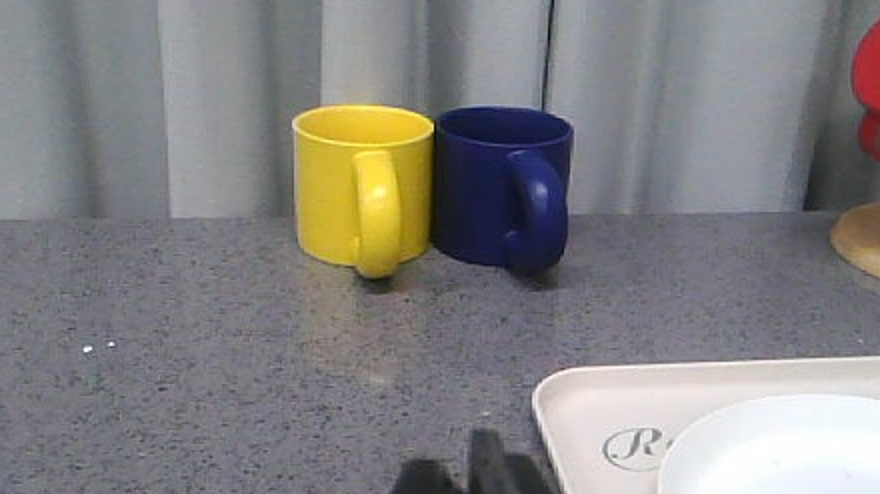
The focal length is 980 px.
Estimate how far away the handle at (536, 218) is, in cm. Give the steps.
Actual span ≈ 7.4 cm
Endpoints: (536, 151), (536, 273)
Span in pixels = 273 - 151 = 122 px
Depth = focal length × actual span / span in pixels = 980 × 7.4 / 122 = 59.4 cm
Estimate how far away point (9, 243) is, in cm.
63.1
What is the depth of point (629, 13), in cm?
65.7
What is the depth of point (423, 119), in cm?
63.5
